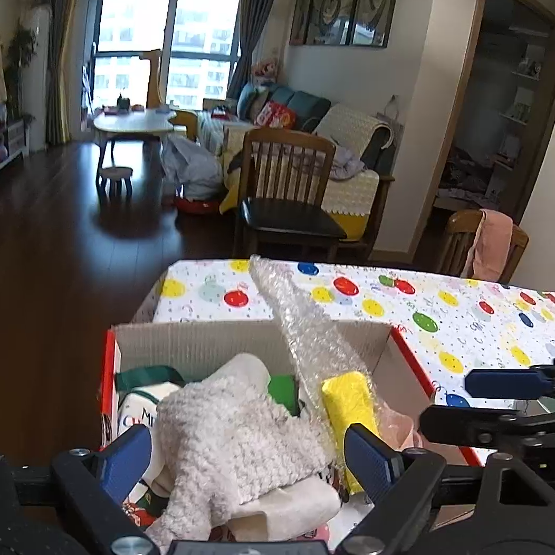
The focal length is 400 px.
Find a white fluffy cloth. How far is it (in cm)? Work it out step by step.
Pixel: (232, 445)
Endpoints: (181, 389), (247, 501)
Apparent size = sqrt((247 - 181)^2 + (501 - 389)^2) = 130 px
Actual size ≈ 8.1 cm
Depth = focal length * actual size / apparent size = 400 * 8.1 / 130 = 24.9 cm
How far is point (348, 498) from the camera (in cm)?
28.1
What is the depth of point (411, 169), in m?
2.04
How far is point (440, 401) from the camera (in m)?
0.46
